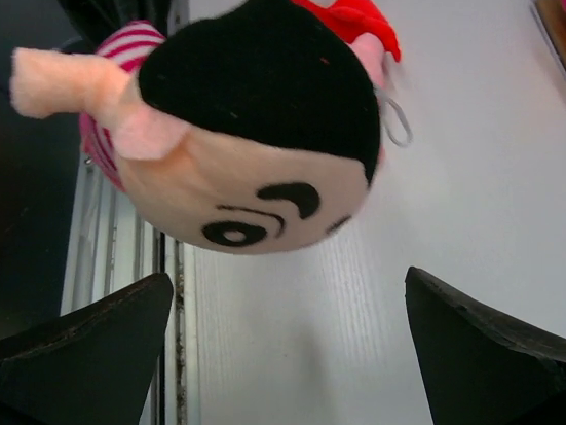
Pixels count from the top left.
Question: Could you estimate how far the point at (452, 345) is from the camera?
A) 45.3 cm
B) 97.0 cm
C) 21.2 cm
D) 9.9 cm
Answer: D) 9.9 cm

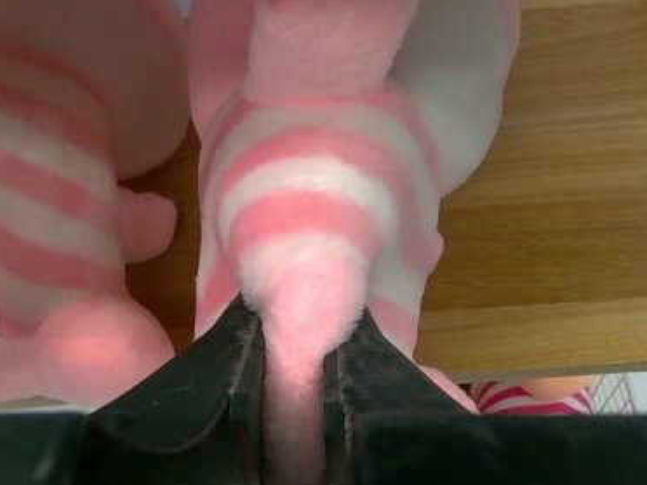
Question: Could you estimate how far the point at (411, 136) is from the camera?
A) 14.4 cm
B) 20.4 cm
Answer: A) 14.4 cm

